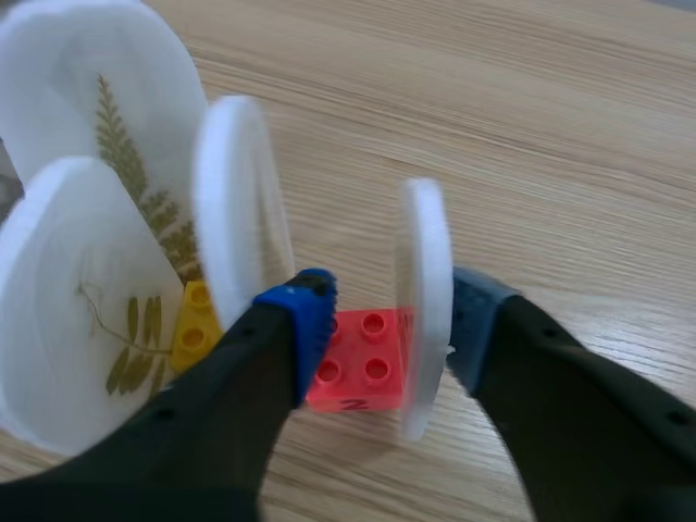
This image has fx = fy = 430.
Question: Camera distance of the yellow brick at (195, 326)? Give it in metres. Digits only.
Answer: 0.14

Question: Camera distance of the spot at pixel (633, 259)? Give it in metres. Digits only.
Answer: 0.21

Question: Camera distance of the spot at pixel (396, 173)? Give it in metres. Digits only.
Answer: 0.22

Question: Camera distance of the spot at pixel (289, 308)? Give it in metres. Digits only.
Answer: 0.11

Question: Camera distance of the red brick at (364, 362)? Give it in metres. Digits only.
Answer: 0.14

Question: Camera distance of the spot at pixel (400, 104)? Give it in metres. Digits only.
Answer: 0.24

